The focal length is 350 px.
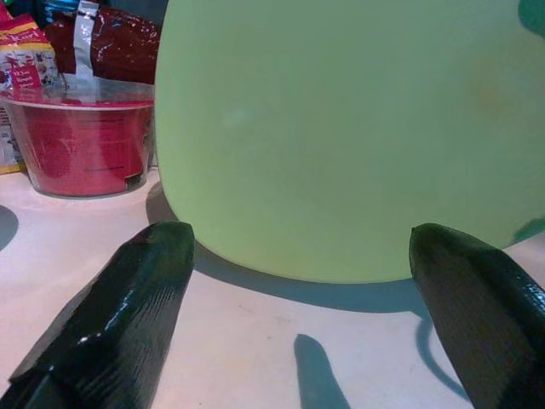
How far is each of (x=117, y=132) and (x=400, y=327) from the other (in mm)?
282

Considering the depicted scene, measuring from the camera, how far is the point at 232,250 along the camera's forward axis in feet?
0.652

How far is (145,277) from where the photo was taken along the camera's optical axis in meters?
0.068

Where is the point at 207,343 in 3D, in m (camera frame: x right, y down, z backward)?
(-0.034, 0.066, -0.166)

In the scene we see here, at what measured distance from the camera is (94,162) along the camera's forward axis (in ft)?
1.020

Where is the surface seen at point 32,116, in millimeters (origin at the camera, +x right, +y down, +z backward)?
(-204, -76, -282)

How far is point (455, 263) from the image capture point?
0.258ft

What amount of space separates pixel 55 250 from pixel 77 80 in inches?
9.53

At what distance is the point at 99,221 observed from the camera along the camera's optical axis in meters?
0.282

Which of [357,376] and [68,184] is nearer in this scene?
[357,376]

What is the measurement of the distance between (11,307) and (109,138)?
0.176m

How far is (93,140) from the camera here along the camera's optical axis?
0.993 feet

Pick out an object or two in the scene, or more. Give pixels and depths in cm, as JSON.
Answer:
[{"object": "red cup", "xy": [81, 145], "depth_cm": 30.0}]

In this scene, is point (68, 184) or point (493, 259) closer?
point (493, 259)

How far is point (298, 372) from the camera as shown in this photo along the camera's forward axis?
0.506 ft

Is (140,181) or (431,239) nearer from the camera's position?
(431,239)

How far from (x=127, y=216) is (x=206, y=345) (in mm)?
169

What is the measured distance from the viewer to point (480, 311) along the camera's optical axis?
0.227 feet
